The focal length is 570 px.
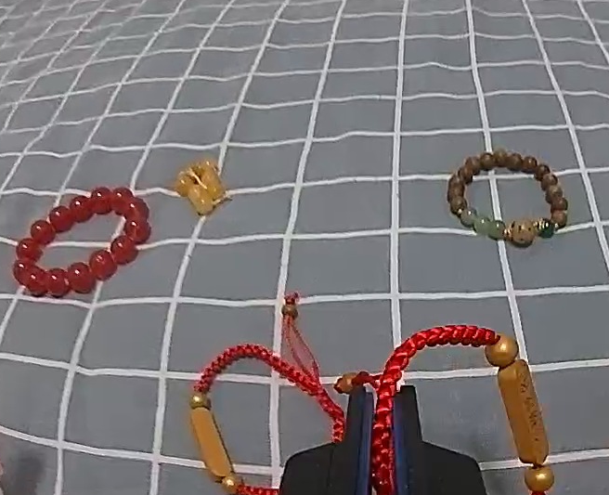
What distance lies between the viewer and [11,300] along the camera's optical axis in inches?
10.85

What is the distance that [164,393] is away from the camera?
229mm

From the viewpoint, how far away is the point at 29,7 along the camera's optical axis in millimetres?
554

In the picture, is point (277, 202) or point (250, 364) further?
point (277, 202)

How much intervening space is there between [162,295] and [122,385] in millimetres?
47

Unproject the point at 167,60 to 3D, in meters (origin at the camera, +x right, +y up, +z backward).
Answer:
(-0.104, 0.138, -0.402)

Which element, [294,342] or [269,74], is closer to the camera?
[294,342]

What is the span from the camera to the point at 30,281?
0.900ft

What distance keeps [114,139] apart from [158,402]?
188mm

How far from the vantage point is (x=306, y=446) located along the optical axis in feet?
0.671

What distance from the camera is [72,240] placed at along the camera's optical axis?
29.9 cm

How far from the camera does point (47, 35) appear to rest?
0.488 metres

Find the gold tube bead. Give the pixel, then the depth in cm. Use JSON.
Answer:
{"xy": [523, 412], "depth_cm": 12.8}

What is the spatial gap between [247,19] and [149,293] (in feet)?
0.867

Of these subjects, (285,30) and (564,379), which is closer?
(564,379)

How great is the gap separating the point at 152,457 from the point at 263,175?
0.157m

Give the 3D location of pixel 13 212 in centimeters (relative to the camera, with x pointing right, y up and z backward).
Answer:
(-17.9, 2.2, -31.7)

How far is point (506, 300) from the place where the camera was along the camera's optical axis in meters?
0.229
